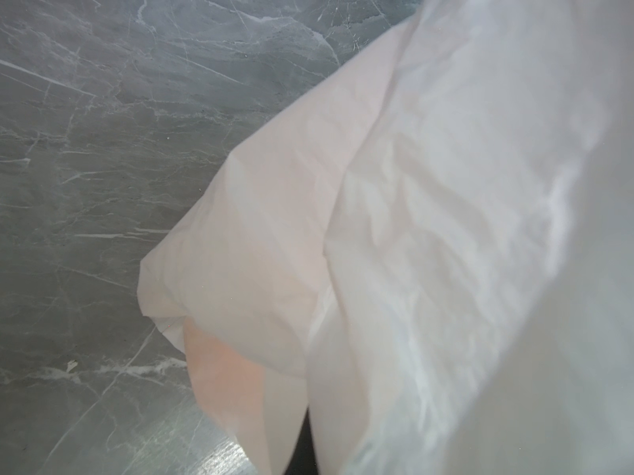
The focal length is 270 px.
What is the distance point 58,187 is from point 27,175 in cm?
2.2

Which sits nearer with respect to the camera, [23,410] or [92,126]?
[23,410]

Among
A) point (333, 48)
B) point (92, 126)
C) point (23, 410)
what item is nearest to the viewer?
point (23, 410)

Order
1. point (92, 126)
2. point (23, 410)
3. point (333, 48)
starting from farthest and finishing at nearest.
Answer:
point (333, 48), point (92, 126), point (23, 410)

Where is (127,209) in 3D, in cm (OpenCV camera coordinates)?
(-15.9, -2.2, 23.5)

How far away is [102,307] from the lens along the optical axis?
0.221 meters

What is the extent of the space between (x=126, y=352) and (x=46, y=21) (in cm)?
27.5

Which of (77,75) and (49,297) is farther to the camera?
(77,75)

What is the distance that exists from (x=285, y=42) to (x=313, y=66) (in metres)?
0.038

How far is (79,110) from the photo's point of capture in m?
0.238

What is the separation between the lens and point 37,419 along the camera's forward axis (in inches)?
7.98

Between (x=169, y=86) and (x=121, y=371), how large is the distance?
23.5 cm

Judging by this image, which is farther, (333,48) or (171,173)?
(333,48)

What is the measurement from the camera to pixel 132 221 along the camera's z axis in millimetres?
234

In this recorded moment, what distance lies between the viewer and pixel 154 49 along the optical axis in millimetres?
260

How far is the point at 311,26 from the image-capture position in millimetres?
305

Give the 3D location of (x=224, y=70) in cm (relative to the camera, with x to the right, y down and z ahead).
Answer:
(-9.3, -15.8, 27.3)

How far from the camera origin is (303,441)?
6.4 cm

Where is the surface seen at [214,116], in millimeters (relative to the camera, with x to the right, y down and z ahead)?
(-99, -110, 264)

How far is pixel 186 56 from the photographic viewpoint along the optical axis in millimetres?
266

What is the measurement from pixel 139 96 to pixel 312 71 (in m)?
0.171

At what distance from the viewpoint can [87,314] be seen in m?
0.218

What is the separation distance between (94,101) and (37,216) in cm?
10.1
